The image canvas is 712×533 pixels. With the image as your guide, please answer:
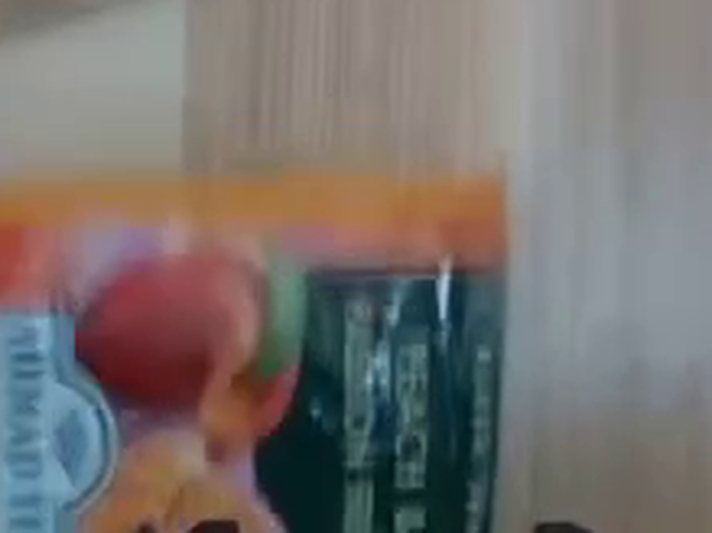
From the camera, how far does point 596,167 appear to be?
0.136m

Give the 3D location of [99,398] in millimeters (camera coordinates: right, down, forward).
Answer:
(-32, 17, 131)

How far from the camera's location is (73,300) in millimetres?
131

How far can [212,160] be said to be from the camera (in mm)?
135

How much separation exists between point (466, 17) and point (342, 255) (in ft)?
0.110

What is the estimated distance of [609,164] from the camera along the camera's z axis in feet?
0.447

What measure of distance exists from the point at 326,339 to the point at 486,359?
20 mm

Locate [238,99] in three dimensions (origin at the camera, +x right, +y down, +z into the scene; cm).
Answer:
(-1.5, -2.1, 13.7)

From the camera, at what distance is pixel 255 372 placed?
132 mm

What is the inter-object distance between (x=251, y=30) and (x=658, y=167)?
54 millimetres

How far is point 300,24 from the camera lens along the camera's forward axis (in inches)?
5.40

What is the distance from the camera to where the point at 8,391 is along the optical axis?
130 millimetres

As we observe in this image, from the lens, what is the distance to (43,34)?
0.137 metres

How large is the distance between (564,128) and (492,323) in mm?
26

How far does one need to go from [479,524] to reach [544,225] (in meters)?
0.038

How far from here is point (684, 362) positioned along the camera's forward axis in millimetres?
135

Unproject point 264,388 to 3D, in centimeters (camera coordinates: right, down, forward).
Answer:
(-1.2, 1.5, 13.1)

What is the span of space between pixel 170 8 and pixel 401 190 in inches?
1.48
